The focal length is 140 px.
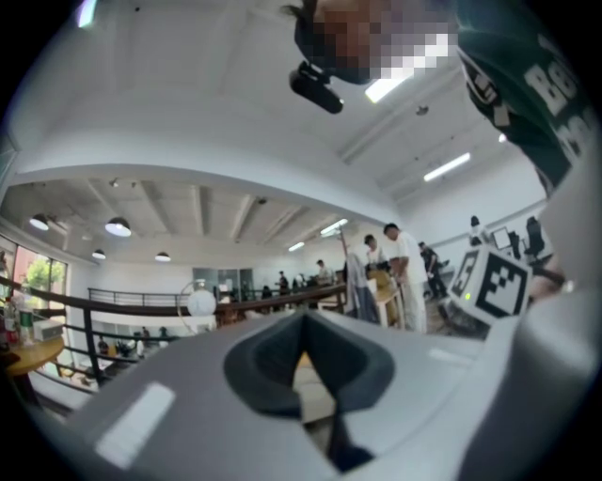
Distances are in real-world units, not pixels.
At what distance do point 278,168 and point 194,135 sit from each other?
1.046 m

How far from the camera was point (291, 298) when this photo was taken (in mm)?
1223

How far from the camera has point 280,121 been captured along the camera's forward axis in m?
1.976

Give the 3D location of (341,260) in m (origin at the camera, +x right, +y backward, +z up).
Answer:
(1.503, -5.459, -0.775)

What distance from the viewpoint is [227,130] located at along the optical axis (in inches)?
52.77

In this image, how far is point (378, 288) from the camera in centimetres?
252.5

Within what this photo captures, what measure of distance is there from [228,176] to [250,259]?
18.051 feet

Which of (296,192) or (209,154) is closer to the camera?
(209,154)

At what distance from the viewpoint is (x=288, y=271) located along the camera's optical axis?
6481 mm

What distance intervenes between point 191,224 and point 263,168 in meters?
4.678

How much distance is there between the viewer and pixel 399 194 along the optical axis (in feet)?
13.261

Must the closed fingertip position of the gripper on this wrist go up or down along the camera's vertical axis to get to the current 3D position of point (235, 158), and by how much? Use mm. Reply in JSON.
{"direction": "up", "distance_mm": 939}

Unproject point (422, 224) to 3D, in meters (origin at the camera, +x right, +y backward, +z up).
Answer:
(3.770, -3.712, 0.544)

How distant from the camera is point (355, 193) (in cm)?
254.0

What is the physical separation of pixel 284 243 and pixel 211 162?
5.800 m

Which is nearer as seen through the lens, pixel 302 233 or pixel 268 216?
pixel 268 216

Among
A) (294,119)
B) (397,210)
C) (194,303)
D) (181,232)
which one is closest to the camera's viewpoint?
(194,303)

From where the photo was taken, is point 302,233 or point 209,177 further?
point 302,233

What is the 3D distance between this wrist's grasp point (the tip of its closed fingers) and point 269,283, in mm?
6498

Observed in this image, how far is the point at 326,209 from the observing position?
6.928 ft

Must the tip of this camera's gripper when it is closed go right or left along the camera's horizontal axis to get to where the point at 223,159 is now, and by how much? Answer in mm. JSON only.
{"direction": "left", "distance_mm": 828}

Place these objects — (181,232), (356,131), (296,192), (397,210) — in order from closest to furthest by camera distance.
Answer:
1. (296,192)
2. (356,131)
3. (397,210)
4. (181,232)

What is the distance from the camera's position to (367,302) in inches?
50.25

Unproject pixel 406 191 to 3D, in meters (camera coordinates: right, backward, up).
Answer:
(3.325, -3.858, 1.620)

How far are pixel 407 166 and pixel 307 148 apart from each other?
9.303 feet

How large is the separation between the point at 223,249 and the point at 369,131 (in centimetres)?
641.4

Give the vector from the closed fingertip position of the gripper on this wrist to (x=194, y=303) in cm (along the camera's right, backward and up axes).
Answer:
(-47.7, -38.0, -21.7)
